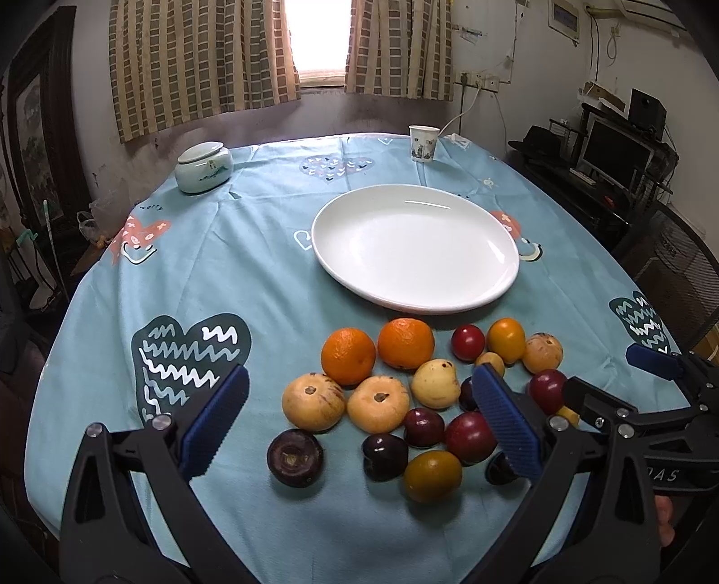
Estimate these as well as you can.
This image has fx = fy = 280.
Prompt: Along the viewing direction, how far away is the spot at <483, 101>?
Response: From the viewpoint of this photo, the spot at <483, 101> is 103.0cm away.

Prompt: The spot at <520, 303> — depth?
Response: The camera is separated from the spot at <520, 303> by 28.5cm.

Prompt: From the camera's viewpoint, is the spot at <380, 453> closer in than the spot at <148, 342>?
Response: yes

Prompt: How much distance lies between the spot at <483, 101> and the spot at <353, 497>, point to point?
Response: Taking depth into account, the spot at <483, 101> and the spot at <353, 497> are 152.1cm apart.

